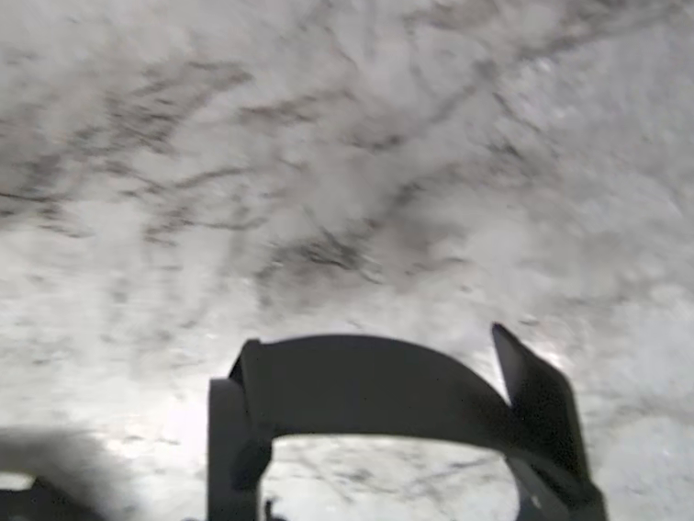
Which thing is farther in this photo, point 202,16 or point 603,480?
point 603,480

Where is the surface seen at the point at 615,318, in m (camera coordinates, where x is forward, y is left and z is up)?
(0.170, -0.064, -0.012)

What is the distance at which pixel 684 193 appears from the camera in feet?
0.54

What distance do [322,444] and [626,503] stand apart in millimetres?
79

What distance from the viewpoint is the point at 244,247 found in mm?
165

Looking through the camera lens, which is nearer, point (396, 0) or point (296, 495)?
point (396, 0)

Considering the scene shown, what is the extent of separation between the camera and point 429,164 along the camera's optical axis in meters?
0.16

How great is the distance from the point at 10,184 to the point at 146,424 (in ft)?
0.25

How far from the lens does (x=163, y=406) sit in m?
0.17

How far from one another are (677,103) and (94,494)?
0.18 m

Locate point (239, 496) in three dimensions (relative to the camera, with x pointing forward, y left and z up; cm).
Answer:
(9.5, 1.7, -3.3)

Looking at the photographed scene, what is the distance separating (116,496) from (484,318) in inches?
4.62

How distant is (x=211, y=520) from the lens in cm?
9.2

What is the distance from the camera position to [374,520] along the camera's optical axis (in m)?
0.18

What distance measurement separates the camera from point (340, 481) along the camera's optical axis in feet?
0.59

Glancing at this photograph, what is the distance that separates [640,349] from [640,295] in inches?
0.51

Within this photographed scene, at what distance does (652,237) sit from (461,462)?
0.07 meters

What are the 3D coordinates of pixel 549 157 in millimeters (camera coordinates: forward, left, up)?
(161, -47, 24)

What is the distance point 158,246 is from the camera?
16.5 centimetres

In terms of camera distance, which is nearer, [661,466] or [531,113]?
[531,113]

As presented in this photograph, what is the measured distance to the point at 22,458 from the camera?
17.9 cm
